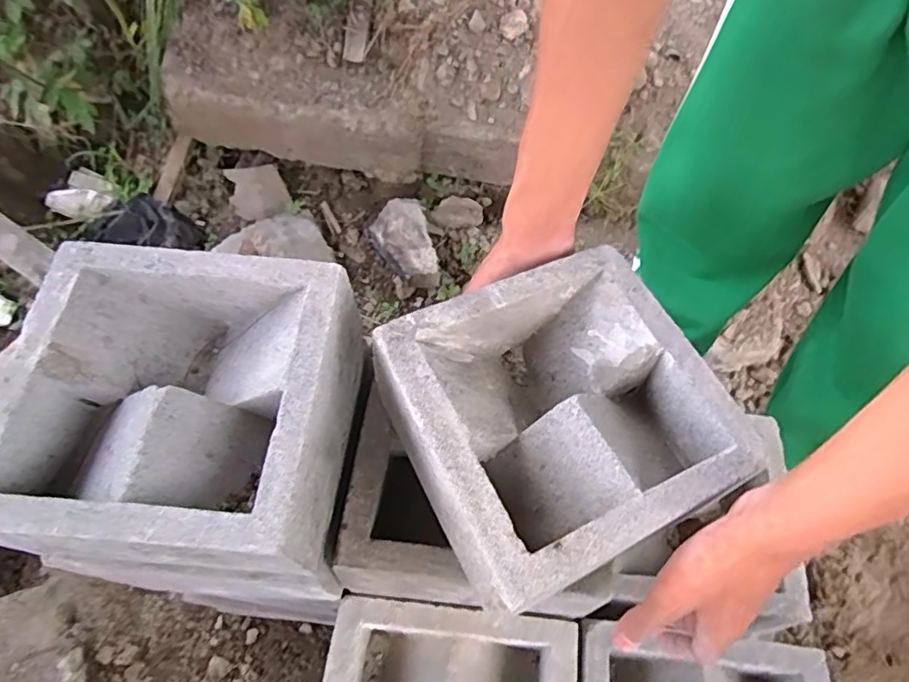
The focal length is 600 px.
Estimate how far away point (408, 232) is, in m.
1.069
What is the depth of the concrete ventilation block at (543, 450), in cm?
41.4
